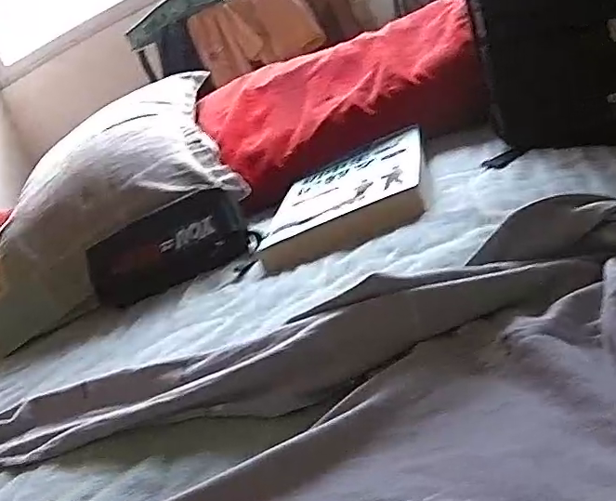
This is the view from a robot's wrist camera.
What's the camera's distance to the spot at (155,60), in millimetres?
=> Roughly 2226 millimetres from the viewpoint.
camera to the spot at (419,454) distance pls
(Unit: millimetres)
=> About 329 millimetres from the camera.
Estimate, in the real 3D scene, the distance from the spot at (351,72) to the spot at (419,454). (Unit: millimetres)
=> Roughly 847 millimetres.
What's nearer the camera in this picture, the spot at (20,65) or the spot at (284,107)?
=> I'd say the spot at (284,107).
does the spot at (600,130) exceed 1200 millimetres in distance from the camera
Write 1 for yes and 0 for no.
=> 0
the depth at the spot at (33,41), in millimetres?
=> Looks like 2734 millimetres.
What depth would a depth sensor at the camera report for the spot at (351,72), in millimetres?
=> The spot at (351,72) sits about 1083 millimetres away.
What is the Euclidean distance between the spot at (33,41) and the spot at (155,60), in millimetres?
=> I'd say 880 millimetres.
